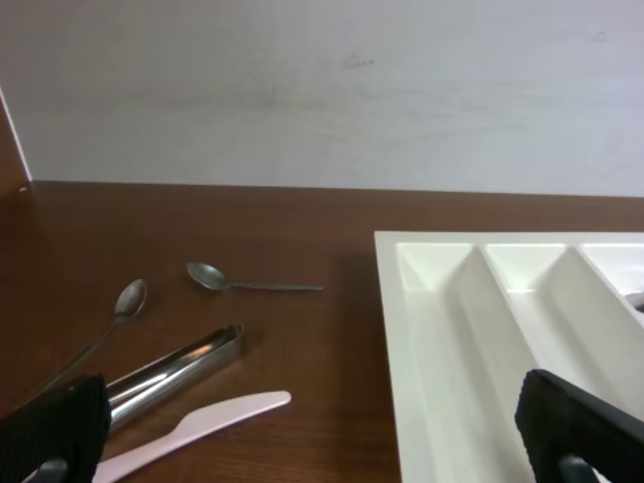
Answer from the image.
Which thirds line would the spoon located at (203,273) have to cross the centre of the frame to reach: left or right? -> right
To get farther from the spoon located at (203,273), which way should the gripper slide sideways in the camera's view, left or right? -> right
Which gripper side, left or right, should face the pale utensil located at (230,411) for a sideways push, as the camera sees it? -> left
